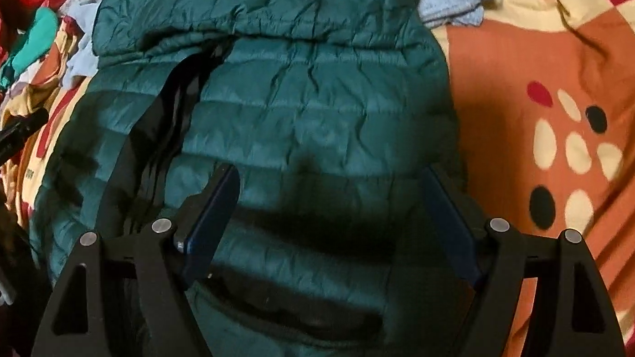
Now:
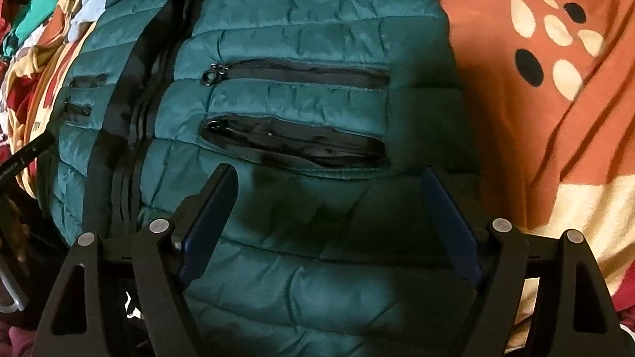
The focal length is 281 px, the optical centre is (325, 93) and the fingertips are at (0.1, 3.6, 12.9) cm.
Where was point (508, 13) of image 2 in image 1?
[529, 142]
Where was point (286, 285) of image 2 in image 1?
out of view
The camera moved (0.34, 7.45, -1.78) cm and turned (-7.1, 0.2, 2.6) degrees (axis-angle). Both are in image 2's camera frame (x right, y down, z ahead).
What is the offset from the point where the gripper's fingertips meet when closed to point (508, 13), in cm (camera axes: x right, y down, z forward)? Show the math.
In image 1: (529, 142)
Lens distortion: too large to triangulate
Depth by eye: about 18.8 cm
Right of the camera: about 15.0 cm
Down from the camera: about -6.5 cm
From the fingertips = (right, down, depth) - fingertips = (15.0, -6.5, 18.8) - (0.1, 3.6, 12.9) = (14.9, -10.1, 5.9) cm
Would closing now pinch that exact spot? no
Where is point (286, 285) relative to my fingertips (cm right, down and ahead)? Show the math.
In image 1: out of view, so can't triangulate
Depth by eye: about 11.2 cm
Right of the camera: about -1.9 cm
Down from the camera: about 9.3 cm
From the fingertips = (right, down, depth) - fingertips = (-1.9, 9.3, 11.2) - (0.1, 3.6, 12.9) = (-2.0, 5.7, -1.7) cm
Would closing now pinch that exact spot? no
